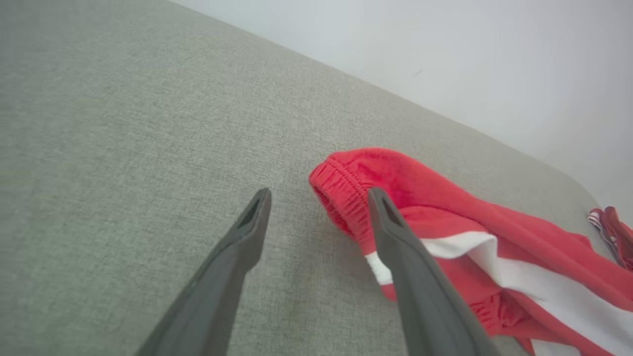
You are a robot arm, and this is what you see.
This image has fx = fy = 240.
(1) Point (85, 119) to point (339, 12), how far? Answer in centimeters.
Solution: 46.4 centimetres
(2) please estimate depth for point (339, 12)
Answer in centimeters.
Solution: 45.6 centimetres
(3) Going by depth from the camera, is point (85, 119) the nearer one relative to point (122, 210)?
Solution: No
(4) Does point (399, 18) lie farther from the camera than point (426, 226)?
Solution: Yes
